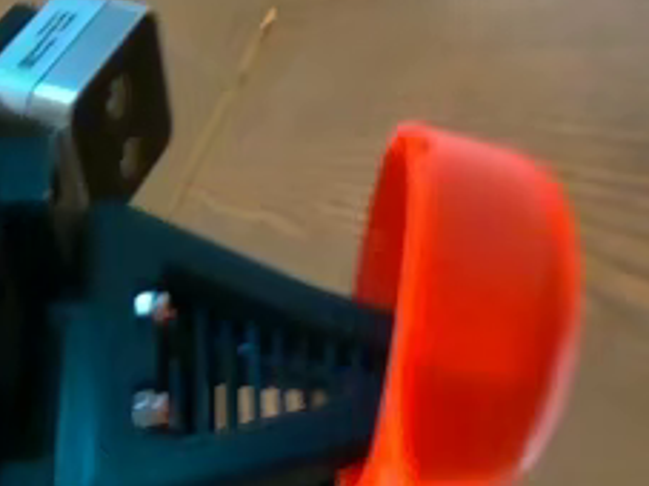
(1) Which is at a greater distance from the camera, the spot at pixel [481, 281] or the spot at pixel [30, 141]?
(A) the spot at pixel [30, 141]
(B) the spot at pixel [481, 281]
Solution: A
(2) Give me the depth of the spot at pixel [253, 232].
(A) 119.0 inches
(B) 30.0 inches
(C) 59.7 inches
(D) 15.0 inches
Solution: B
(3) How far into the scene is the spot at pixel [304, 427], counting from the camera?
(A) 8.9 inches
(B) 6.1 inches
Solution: B
